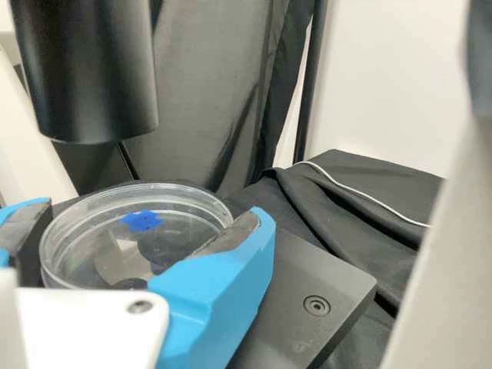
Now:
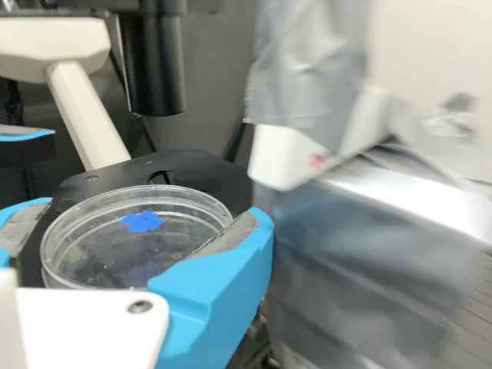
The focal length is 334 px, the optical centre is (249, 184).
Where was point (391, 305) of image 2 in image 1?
out of view
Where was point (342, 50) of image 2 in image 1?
out of view
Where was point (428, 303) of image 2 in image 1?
out of view
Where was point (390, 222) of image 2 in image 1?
out of view
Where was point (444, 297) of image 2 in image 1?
out of view
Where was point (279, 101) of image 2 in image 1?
out of view
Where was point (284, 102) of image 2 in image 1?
out of view
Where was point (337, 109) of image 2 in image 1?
out of view
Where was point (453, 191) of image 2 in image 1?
out of view
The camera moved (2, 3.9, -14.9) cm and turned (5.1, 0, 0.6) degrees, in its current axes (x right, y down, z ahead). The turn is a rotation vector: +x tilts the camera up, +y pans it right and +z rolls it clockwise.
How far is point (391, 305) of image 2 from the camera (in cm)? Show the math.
Match in image 1: out of view, so can't triangulate
Depth by eye ≈ 14.0 cm
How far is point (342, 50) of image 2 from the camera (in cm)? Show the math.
Match in image 1: out of view, so can't triangulate
Depth by eye ≈ 12.6 cm
